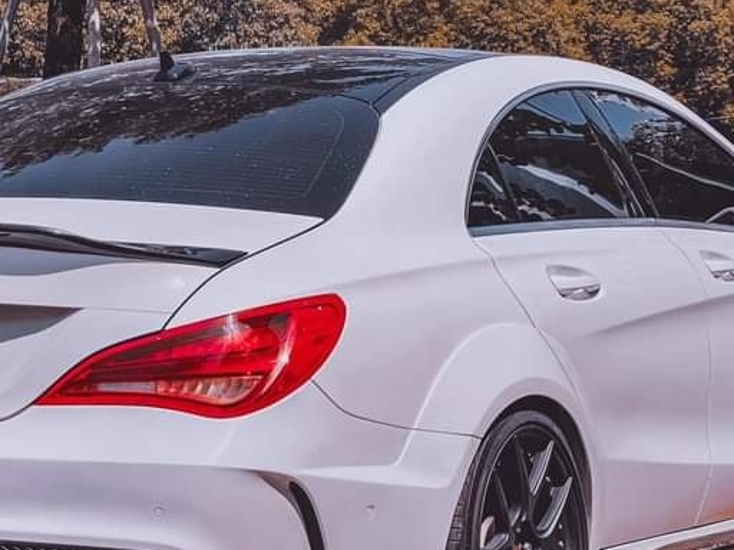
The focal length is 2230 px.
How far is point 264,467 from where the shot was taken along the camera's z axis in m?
4.34

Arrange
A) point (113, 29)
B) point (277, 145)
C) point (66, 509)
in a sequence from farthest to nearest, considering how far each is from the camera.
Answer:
1. point (113, 29)
2. point (277, 145)
3. point (66, 509)

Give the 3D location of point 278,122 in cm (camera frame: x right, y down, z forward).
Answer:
(-21, -36, 526)

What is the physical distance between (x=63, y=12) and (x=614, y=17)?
52462 mm

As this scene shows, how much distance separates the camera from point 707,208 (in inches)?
253

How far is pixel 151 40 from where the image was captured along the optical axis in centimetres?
1046

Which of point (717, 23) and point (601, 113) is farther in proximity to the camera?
point (717, 23)

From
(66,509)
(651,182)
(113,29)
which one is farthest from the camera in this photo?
(113,29)

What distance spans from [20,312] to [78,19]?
7.25 meters

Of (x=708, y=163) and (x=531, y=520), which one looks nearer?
(x=531, y=520)

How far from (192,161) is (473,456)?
0.96 meters

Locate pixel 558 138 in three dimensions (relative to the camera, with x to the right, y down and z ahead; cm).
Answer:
(49, -35, 574)

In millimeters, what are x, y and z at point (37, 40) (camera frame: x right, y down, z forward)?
(-7732, -5510, 52053)

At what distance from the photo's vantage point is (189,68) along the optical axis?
5.86 meters

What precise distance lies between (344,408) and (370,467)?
142mm

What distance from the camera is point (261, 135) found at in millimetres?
5192

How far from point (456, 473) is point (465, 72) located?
125 cm

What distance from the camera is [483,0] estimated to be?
63192mm

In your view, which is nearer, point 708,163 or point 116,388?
point 116,388

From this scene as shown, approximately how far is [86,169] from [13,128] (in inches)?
22.6

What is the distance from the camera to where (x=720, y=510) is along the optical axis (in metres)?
6.06

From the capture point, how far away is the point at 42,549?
4359mm

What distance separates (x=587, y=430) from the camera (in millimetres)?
5274
